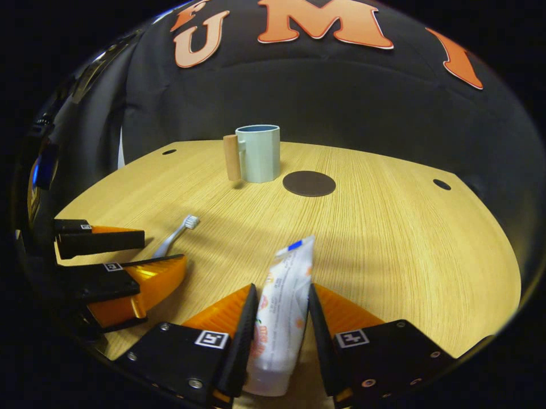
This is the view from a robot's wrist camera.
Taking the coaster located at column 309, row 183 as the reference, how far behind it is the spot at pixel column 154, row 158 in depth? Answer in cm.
approx. 20.1 cm
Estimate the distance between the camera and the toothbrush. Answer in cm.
approx. 23.0 cm
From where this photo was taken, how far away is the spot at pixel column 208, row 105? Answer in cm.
approx. 51.3 cm
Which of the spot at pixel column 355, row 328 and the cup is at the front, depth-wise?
the spot at pixel column 355, row 328
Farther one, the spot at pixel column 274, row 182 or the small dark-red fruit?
no small dark-red fruit in this image
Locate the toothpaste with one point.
column 282, row 318
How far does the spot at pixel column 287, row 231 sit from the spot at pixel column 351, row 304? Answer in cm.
approx. 13.4 cm
